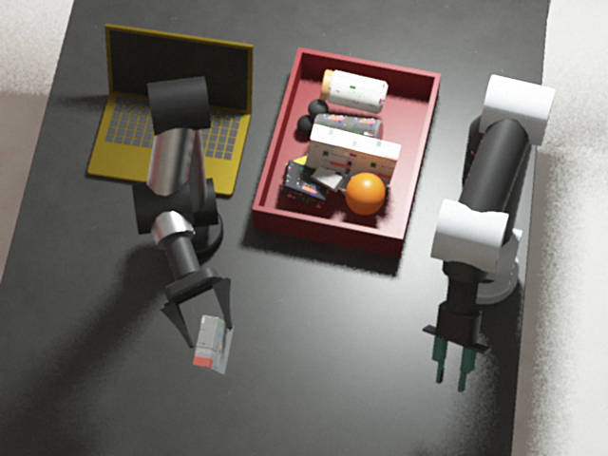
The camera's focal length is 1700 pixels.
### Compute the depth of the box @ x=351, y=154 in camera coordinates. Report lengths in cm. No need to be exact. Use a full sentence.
Along the camera's viewing axis, the box @ x=351, y=154 is 334 centimetres out.

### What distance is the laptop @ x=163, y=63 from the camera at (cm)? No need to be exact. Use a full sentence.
The camera sees the laptop @ x=163, y=63 at a depth of 346 centimetres.

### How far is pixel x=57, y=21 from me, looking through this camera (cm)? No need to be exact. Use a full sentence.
The distance from the camera to pixel x=57, y=21 is 452 centimetres.

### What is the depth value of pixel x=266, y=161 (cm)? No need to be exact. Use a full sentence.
Pixel x=266, y=161 has a depth from the camera of 339 centimetres.

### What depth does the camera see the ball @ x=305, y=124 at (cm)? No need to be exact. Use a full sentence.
The camera is separated from the ball @ x=305, y=124 by 347 centimetres.

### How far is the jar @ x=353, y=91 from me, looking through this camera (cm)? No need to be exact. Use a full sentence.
The camera is separated from the jar @ x=353, y=91 by 342 centimetres.

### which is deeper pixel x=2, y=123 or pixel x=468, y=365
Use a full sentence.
Out of pixel x=2, y=123 and pixel x=468, y=365, the one further from the camera is pixel x=2, y=123.

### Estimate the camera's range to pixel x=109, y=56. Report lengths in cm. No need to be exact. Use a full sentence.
Looking through the camera, pixel x=109, y=56 is about 347 centimetres away.

